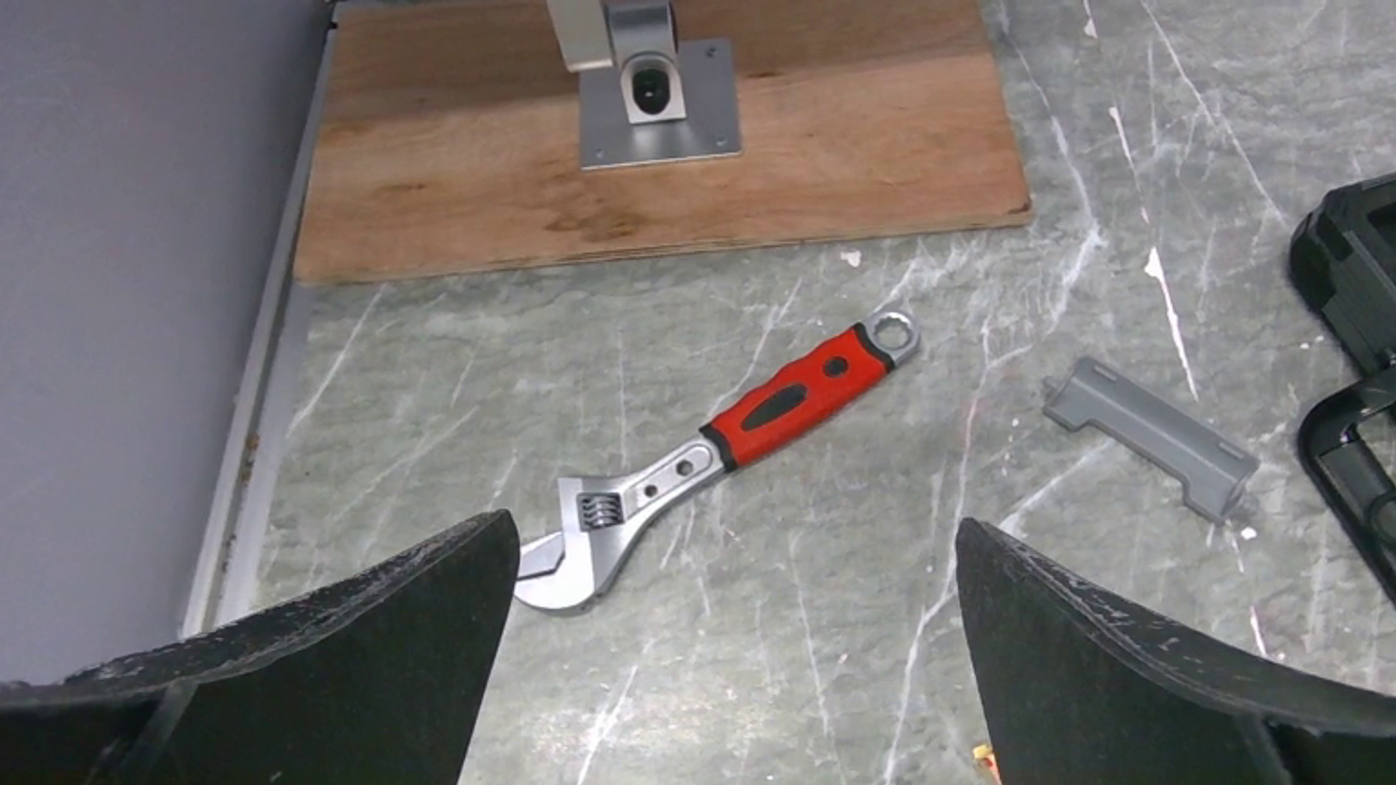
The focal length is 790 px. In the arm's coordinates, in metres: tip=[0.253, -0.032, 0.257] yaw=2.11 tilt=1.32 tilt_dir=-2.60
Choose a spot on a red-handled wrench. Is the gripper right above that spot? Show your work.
Red-handled wrench: pixel (609, 507)
Going straight down, the gripper lands at: (754, 692)
Error right in the image ≈ -0.076 m
Error up in the image ≈ 0.089 m
Image right, in the arm's axes = (cos(yaw), sin(yaw)) = (cos(2.11), sin(2.11)) = (-0.513, 0.858)
Image up, in the arm's axes = (-sin(yaw), cos(yaw)) = (-0.858, -0.513)
Move = error right × image right + error up × image up = -0.076 × (-0.513, 0.858) + 0.089 × (-0.858, -0.513) = (-0.037, -0.111) m
Target = tip + move = (0.253, -0.032) + (-0.037, -0.111) = (0.216, -0.143) m
Length of the move = √((-0.037)² + (-0.111)²) = 0.117 m
Lined up (within 0.02 m)? 0.117 ≥ 0.02, so no
